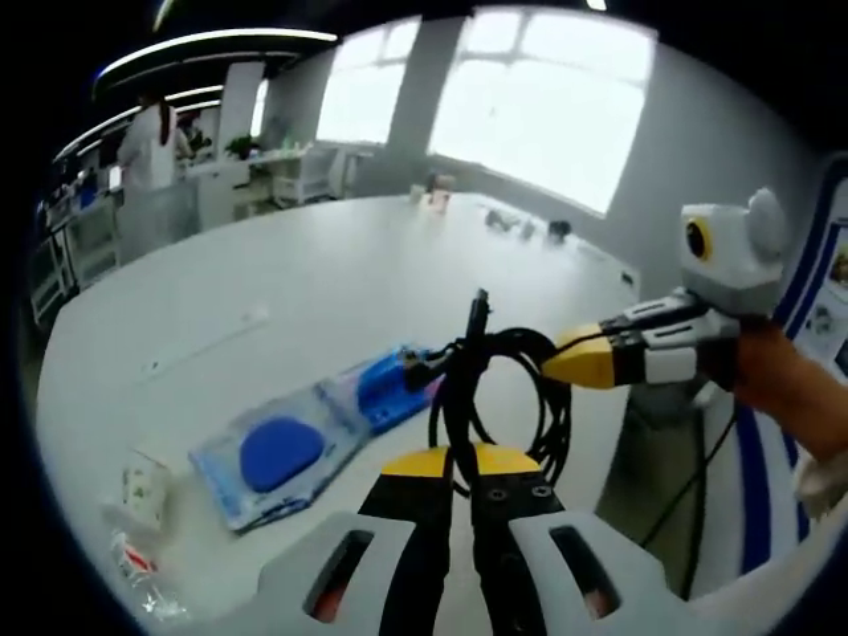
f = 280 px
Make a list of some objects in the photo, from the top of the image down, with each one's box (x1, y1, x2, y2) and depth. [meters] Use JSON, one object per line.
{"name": "white chair", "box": [268, 147, 338, 205], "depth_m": 2.122}
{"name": "white chair", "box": [334, 148, 375, 199], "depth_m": 2.308}
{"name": "small black object", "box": [549, 220, 572, 240], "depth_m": 1.301}
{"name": "blue plastic pouch", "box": [189, 347, 436, 533], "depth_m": 0.240}

